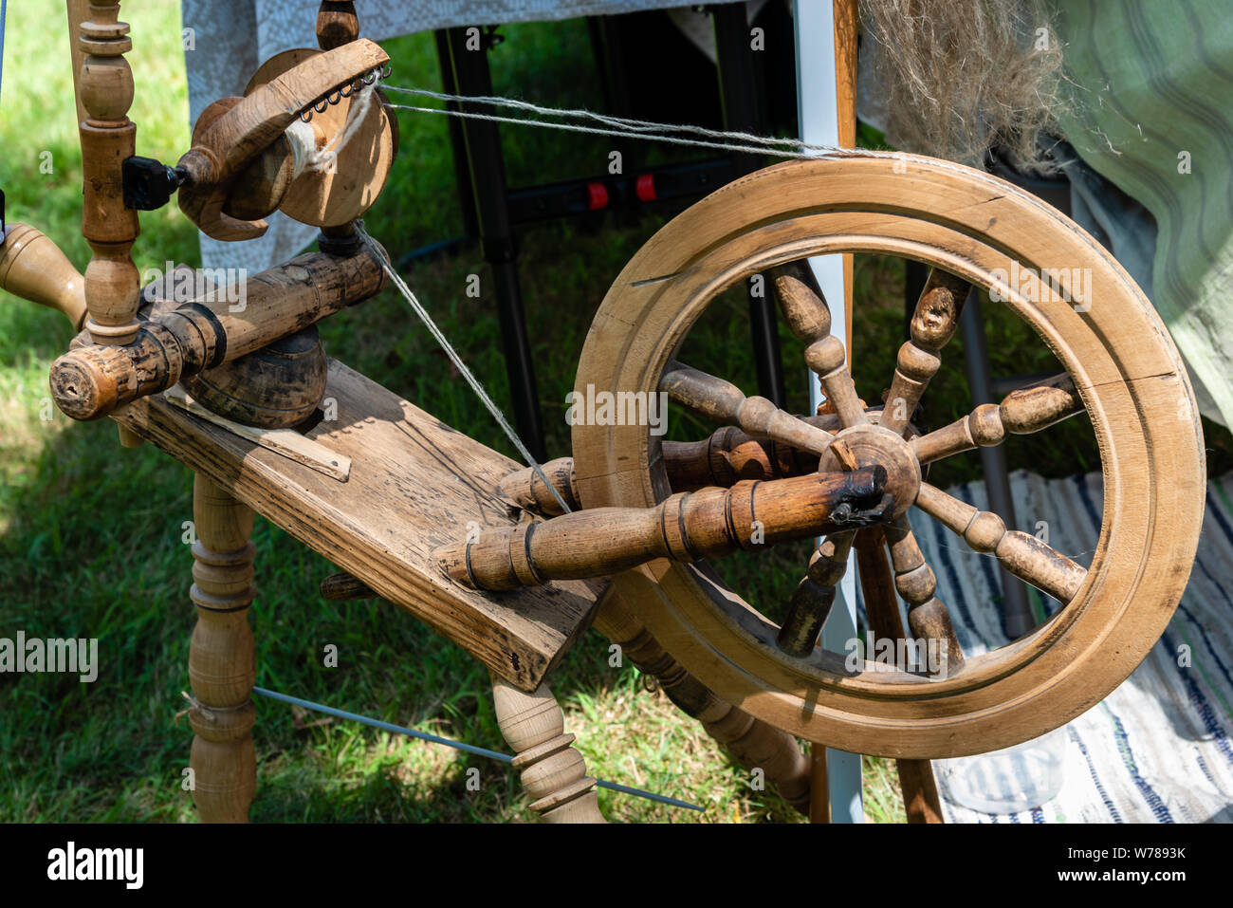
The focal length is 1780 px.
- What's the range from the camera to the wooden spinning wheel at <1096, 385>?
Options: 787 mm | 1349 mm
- 1349 mm
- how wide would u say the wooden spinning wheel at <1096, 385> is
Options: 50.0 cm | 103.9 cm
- 50.0 cm
